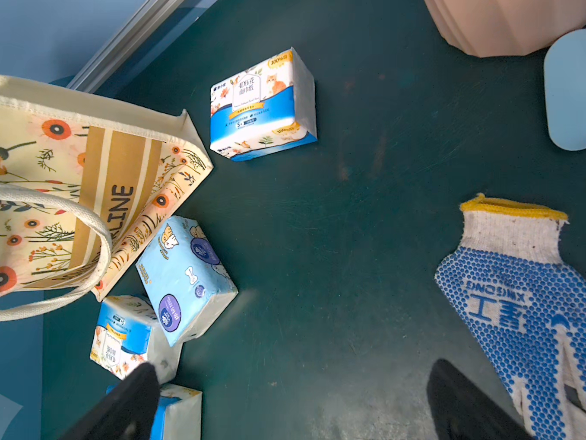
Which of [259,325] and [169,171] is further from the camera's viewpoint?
[169,171]

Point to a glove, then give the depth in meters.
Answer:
[536,322], 0.243 meters

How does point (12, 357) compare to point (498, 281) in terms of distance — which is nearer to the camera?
point (498, 281)

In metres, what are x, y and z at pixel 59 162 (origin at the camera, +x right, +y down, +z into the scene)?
(-0.274, -0.063, 0.333)

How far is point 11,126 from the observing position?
0.292 metres

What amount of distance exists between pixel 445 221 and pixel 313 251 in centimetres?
14.7

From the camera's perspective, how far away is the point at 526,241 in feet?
0.835

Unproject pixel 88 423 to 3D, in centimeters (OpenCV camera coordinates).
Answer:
(-5.4, 5.0, 7.5)

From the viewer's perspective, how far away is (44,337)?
66.9 cm

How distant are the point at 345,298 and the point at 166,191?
1.126 ft

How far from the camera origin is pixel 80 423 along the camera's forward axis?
0.245 ft

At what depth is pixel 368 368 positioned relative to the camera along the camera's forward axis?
1.026ft

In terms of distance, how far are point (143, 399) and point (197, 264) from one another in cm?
30.2

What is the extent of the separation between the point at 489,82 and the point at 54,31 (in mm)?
700

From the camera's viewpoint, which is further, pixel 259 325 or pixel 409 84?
pixel 259 325

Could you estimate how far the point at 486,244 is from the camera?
0.882 feet

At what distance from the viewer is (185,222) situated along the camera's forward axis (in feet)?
1.431

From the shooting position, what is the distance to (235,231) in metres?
0.427
